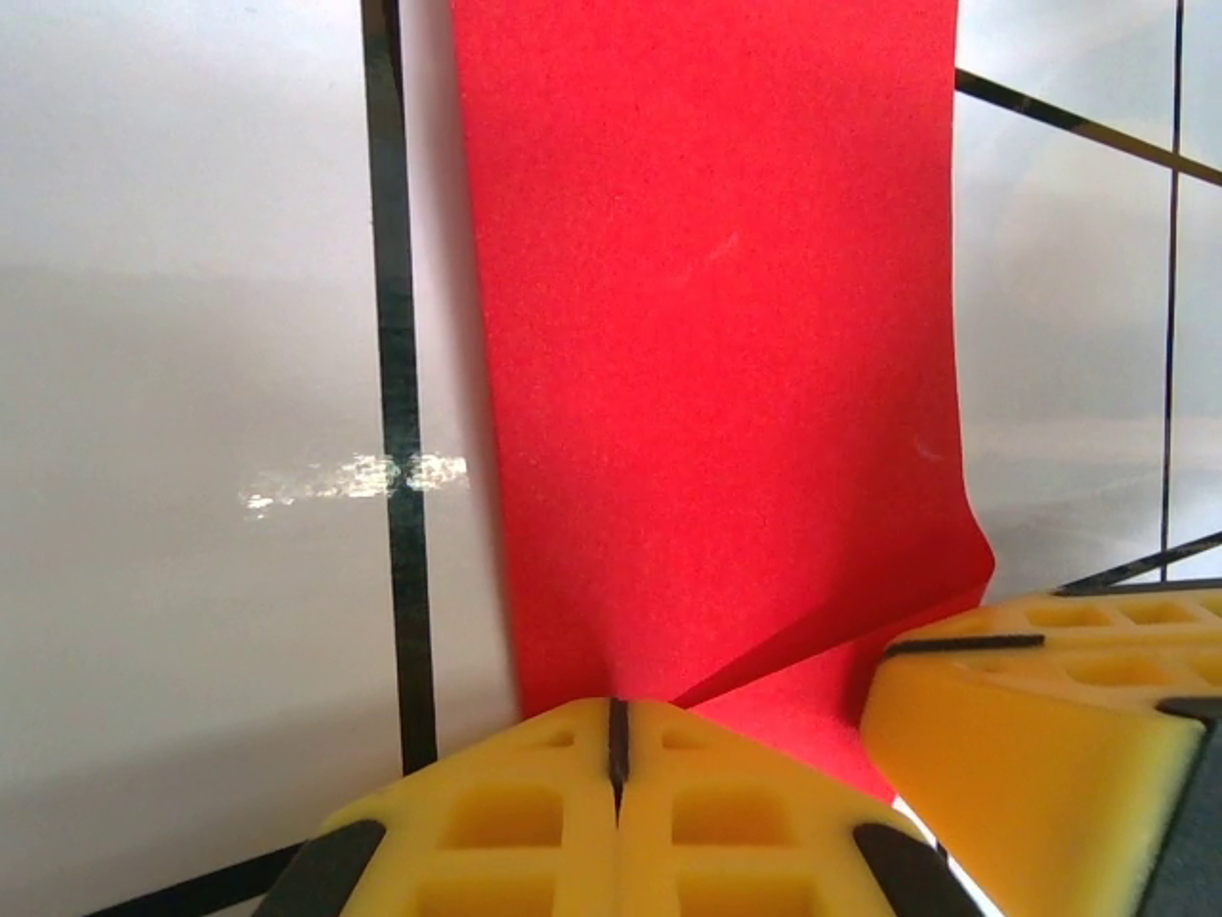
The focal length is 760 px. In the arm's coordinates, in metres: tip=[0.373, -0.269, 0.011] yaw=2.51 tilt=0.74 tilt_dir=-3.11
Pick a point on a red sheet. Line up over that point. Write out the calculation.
Red sheet: pixel (711, 180)
Going straight down, the gripper lands at: (604, 730)
Gap right in the picture ~ 0.015 m
Gap up in the picture ~ 0.071 m
Picture right, in the arm's axes = (cos(yaw), sin(yaw)) = (cos(2.51), sin(2.51)) = (-0.807, 0.590)
Picture up, in the arm's axes = (-sin(yaw), cos(yaw)) = (-0.590, -0.807)
Move = gap right * picture right + gap up * picture up = 0.015 * (-0.807, 0.590) + 0.071 * (-0.590, -0.807) = (-0.054, -0.048) m
Target = tip + move = (0.373, -0.269) + (-0.054, -0.048) = (0.319, -0.317) m
Length of the move = sqrt((-0.054)**2 + (-0.048)**2) = 0.072 m
Lined up already (within 0.02 m)? 0.072 >= 0.02, so no
